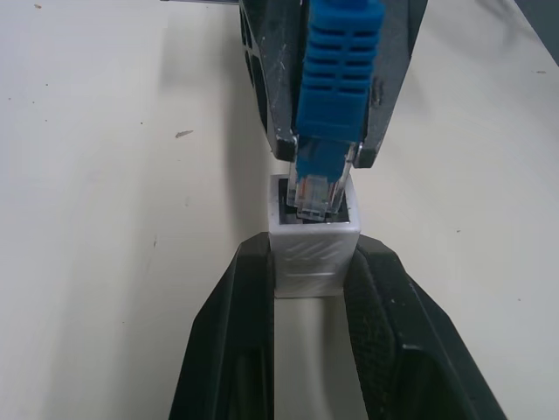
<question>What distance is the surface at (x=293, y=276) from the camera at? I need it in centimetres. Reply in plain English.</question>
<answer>In this image, the depth of the surface at (x=293, y=276) is roughly 8.8cm.</answer>
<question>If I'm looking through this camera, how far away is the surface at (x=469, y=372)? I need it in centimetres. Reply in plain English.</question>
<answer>The z-distance from the camera to the surface at (x=469, y=372) is 5.8cm.</answer>
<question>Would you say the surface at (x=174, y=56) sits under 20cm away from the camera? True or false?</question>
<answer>true</answer>
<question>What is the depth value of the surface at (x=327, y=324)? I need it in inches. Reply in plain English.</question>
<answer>The surface at (x=327, y=324) appears at a camera distance of 3.8in.</answer>
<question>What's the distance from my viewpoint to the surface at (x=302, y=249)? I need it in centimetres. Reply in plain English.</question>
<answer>Looking through the camera, the surface at (x=302, y=249) is about 8.1cm away.</answer>
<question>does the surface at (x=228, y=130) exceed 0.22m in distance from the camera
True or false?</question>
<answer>false</answer>
